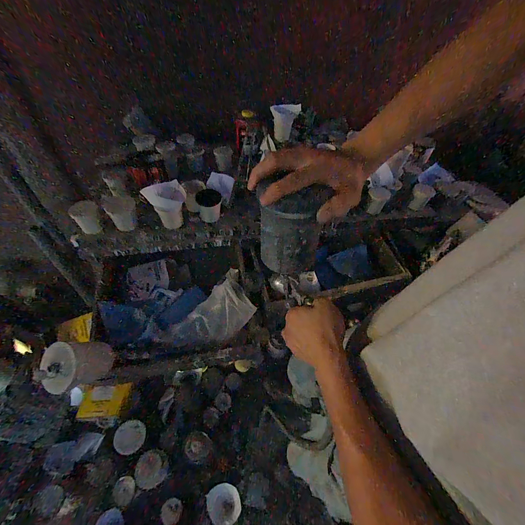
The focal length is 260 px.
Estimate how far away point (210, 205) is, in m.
0.754
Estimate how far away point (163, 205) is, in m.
0.710
